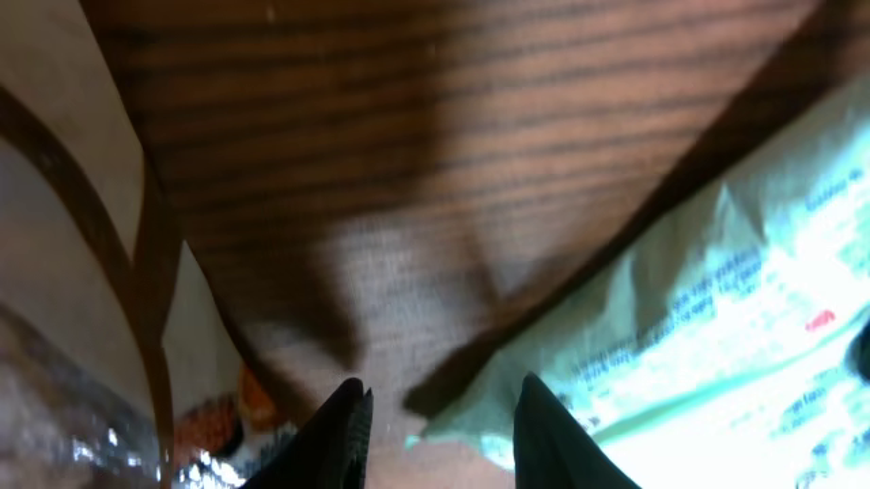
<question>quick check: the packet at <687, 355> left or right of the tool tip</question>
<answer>With respect to the fingers, the packet at <687, 355> is located on the right.</answer>
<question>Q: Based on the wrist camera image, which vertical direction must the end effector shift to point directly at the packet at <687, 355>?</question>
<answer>To be aimed dead at the packet at <687, 355>, I should move in my camera view up.</answer>
